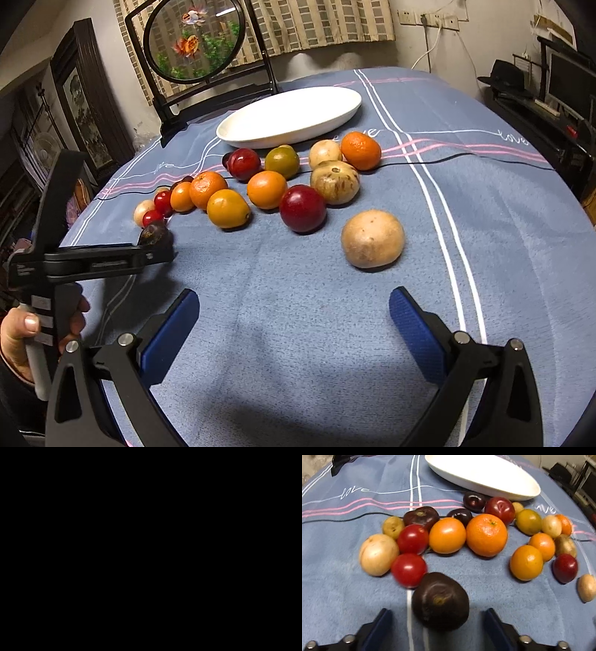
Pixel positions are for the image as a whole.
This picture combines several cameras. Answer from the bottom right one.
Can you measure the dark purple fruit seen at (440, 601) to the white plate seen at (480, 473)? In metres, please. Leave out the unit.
0.299
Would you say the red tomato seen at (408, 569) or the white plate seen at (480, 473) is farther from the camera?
white plate
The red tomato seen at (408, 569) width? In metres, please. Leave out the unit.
0.027
